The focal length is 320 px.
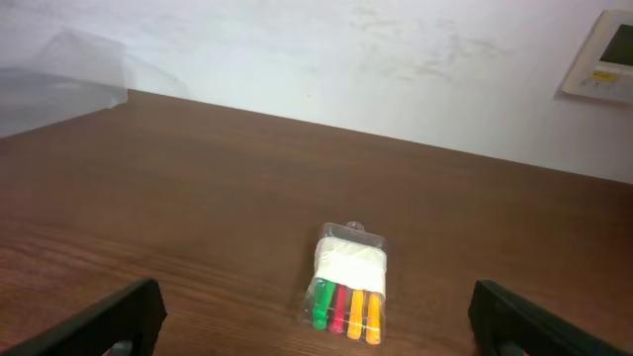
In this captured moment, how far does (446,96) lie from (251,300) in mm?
473

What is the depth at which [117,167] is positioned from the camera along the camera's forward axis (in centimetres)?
41.7

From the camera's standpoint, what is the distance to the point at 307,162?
495 millimetres

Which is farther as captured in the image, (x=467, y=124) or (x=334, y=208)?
(x=467, y=124)

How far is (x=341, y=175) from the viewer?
47.8 cm

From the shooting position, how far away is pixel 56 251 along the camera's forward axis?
0.294 metres

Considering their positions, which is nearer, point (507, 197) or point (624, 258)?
point (624, 258)

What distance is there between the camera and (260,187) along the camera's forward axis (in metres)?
0.423

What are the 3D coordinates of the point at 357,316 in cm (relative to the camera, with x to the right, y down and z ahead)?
(3.6, 11.4, 25.9)

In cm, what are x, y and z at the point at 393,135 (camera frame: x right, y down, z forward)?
(15.3, -7.9, 61.8)

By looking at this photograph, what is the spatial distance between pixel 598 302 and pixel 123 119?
686 mm

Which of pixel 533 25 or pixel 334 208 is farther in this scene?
pixel 533 25

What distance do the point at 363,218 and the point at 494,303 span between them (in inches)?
12.55

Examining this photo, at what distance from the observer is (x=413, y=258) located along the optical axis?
351mm

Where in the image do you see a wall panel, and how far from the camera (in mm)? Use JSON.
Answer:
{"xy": [603, 53], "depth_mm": 484}

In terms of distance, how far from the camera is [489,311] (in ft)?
0.277

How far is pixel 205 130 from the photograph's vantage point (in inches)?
21.19

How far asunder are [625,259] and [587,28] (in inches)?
13.18
